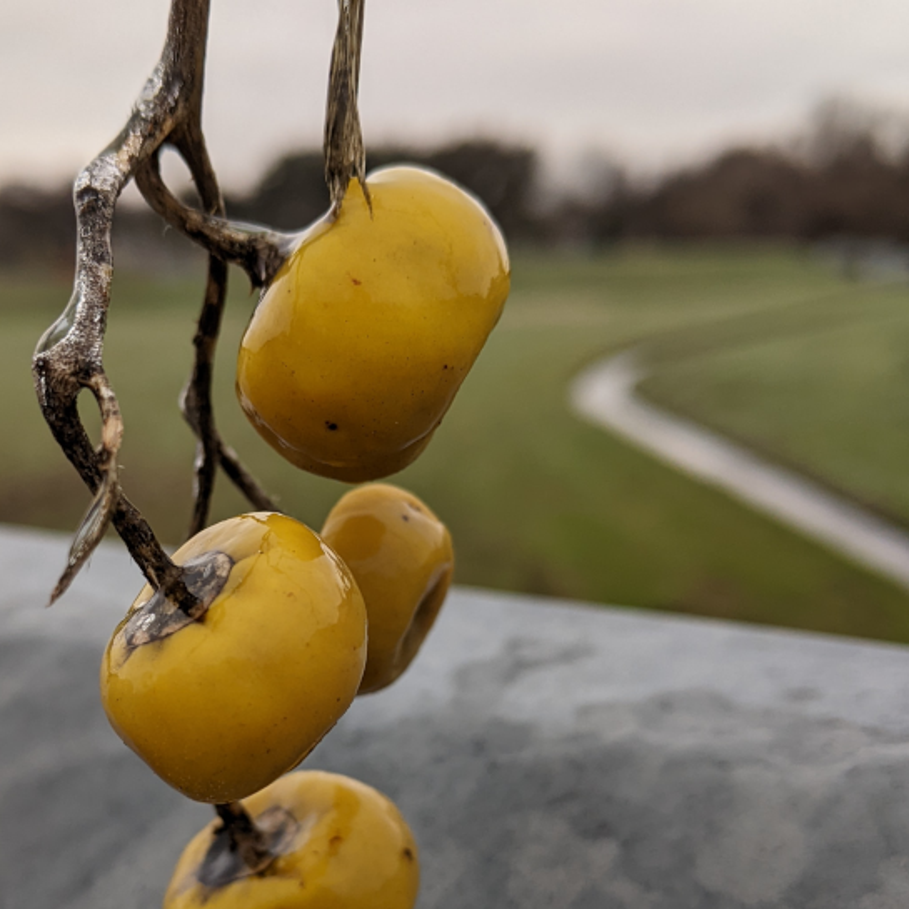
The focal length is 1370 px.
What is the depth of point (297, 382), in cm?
5.6
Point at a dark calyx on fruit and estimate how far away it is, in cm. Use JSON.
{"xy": [167, 612], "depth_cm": 5.5}
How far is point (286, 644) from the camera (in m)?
0.054
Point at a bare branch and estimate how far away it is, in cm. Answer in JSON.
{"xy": [215, 229], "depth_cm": 5.9}
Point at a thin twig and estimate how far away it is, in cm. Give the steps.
Pixel: (207, 331)
Endpoints: (187, 124), (207, 521)
Span in the image = sqrt((207 - 187)**2 + (521 - 124)**2) = 398 px
Physical span ~ 1.9 cm
Depth = focal length * physical span / span in the image = 1370 * 1.9 / 398 = 6.5 cm
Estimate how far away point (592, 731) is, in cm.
9.5
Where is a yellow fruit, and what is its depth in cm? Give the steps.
Pixel: (374, 327)
Endpoints: (291, 461), (457, 187)
Span in the image = sqrt((457 - 291)**2 + (461 - 187)**2) = 320 px
Physical span ~ 1.3 cm
Depth = focal length * physical span / span in the image = 1370 * 1.3 / 320 = 5.6 cm
